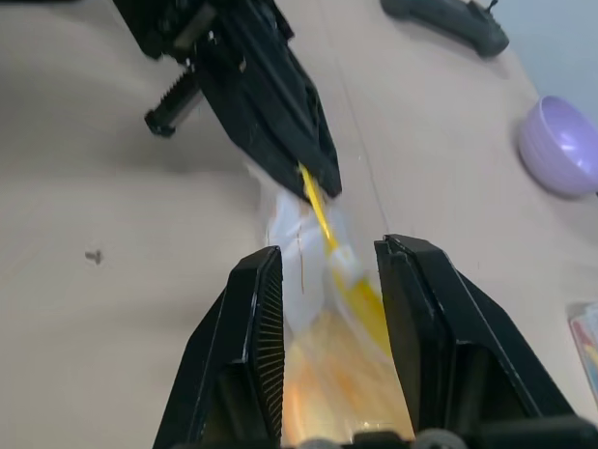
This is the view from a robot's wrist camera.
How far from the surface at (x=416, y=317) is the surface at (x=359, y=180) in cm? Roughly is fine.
25
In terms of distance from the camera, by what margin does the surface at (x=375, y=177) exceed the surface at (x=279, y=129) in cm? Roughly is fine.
17
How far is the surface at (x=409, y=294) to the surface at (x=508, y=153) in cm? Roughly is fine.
46
